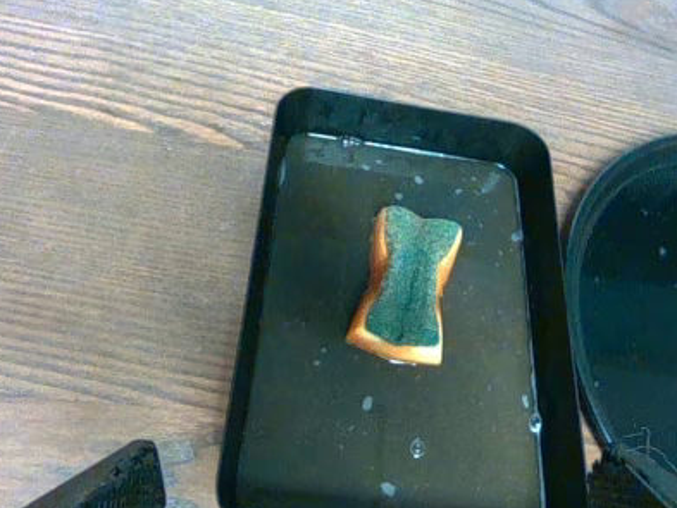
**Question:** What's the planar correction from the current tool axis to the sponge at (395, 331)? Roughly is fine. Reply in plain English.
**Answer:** The in-plane displacement from the gripper axis to the sponge at (395, 331) amounts to 1 cm right and 10 cm down.

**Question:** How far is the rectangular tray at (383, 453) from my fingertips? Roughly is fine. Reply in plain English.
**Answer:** The gap from the gripper tips to the rectangular tray at (383, 453) is around 23 cm.

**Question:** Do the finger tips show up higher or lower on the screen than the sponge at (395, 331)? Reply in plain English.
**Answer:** In the photo, the finger tips appear lower than the sponge at (395, 331).

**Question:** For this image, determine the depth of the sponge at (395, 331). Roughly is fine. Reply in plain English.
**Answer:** The estimated depth of the sponge at (395, 331) from the camera is 32 cm.

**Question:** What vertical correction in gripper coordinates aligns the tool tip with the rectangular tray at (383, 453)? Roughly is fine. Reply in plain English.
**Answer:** In the gripper's frame, the vertical correction needed to align with the rectangular tray at (383, 453) is 15 cm down.

